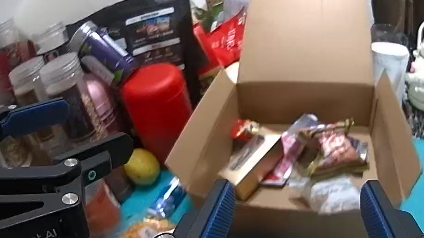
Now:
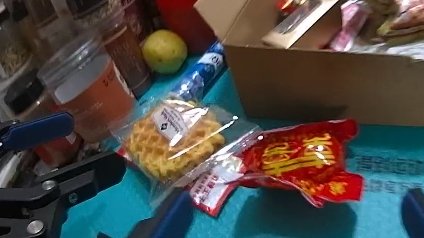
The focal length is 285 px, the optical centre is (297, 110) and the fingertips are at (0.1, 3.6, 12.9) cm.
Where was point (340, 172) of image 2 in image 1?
out of view
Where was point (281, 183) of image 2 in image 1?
out of view
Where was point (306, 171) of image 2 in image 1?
out of view
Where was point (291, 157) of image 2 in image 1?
out of view
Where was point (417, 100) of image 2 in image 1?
[331, 230]
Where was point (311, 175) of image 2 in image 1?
out of view
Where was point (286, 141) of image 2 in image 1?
out of view
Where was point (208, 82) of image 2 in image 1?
[177, 200]
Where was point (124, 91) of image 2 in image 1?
[113, 204]
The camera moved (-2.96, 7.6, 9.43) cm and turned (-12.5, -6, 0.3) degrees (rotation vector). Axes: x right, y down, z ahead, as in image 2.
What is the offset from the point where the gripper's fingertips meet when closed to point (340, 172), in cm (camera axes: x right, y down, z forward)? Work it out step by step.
Same point in image 1: out of view, so can't triangulate
Depth ≈ 19.2 cm
Right of the camera ≈ 3.0 cm
Down from the camera ≈ 4.3 cm
Offset = (right, down, depth) − fingertips = (3.0, 4.3, 19.2) − (0.1, 3.6, 12.9) = (2.9, 0.7, 6.3) cm
Between the fingers? no
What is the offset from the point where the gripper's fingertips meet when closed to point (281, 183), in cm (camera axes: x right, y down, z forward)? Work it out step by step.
Same point in image 1: out of view, so can't triangulate
Depth ≈ 18.0 cm
Right of the camera = (x − centre x) × depth ÷ focal length = (281 − 297) × 18.0 ÷ 285 = -1.0 cm
Down from the camera = (y − centre y) × depth ÷ focal length = (183 − 110) × 18.0 ÷ 285 = 4.6 cm
Offset = (right, down, depth) − fingertips = (-1.0, 4.6, 18.0) − (0.1, 3.6, 12.9) = (-1.1, 1.0, 5.1) cm
Between the fingers? no
